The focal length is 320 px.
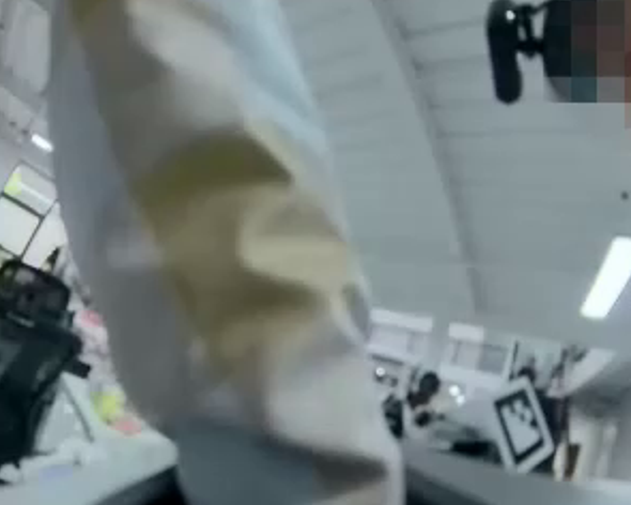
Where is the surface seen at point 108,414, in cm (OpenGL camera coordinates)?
(-71.4, -56.1, -90.4)

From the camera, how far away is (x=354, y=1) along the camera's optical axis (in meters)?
1.214

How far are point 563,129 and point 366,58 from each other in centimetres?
115.3

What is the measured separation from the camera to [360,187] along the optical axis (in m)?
2.776

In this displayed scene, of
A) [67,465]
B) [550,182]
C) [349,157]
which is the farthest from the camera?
[349,157]

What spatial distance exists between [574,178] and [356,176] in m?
1.585

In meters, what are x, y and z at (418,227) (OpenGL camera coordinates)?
(0.953, 0.232, -2.965)

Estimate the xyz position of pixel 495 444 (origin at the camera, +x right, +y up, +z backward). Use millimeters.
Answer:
(125, -127, -186)

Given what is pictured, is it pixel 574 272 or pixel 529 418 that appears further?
pixel 574 272

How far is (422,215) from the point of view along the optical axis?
9.126 feet

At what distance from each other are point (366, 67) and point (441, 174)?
2.641ft

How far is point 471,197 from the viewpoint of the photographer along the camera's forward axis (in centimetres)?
233.4

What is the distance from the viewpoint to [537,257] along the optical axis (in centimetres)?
257.2

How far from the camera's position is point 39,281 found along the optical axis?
863mm

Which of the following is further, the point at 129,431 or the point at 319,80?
the point at 319,80

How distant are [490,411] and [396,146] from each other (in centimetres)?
223.6

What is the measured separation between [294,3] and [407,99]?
778 mm

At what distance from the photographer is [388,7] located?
1330 mm

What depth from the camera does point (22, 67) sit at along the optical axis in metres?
2.362

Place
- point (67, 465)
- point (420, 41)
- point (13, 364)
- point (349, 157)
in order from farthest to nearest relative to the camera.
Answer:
point (349, 157) > point (420, 41) > point (13, 364) > point (67, 465)

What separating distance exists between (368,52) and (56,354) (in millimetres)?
2039

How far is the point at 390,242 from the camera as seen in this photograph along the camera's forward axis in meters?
3.388

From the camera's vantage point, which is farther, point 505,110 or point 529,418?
point 505,110
